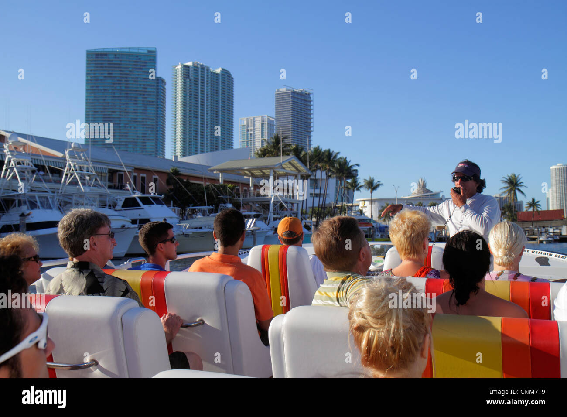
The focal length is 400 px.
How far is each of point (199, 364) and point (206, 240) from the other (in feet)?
90.7

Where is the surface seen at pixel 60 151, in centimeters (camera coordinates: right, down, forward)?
(-2021, -521, 3672)

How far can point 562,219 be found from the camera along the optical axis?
70.8m

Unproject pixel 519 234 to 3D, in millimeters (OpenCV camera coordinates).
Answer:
(1681, 188, 2879)

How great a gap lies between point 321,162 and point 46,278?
204 feet

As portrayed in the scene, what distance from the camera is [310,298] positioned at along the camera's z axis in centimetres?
368

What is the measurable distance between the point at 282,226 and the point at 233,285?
1.93 metres

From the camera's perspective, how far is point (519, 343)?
4.66 feet

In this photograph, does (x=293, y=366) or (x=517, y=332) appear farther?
(x=293, y=366)

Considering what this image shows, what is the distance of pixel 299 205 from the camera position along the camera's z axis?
49.0 meters

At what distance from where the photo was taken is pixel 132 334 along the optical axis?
1803 millimetres

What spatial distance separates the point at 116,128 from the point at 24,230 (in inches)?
2397

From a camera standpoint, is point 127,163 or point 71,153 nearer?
point 71,153

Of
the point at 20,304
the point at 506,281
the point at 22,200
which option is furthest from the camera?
the point at 22,200

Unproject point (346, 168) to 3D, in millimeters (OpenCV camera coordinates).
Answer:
(10505, -6652, 67438)

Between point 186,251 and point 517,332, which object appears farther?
point 186,251

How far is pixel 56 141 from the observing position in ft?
130

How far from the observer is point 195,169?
49.2m

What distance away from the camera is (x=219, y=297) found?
2410 millimetres

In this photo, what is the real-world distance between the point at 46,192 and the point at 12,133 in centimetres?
421

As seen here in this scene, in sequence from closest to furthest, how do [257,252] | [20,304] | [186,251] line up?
1. [20,304]
2. [257,252]
3. [186,251]

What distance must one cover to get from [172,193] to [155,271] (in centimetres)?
3907

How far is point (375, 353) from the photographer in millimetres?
1320
